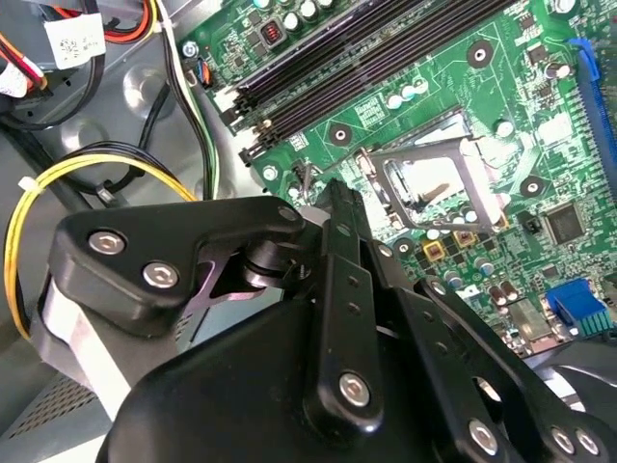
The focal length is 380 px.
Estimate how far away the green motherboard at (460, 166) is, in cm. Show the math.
Real size ≈ 18.6 cm
Edge pixels: (252, 166), (610, 166)
Size in the image = 610 − 252 = 358 px
Distance = focal length × real size / size in the image = 380 × 18.6 / 358 = 19.7 cm
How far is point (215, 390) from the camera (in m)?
0.060
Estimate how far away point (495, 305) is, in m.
0.233
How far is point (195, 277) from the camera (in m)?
0.079
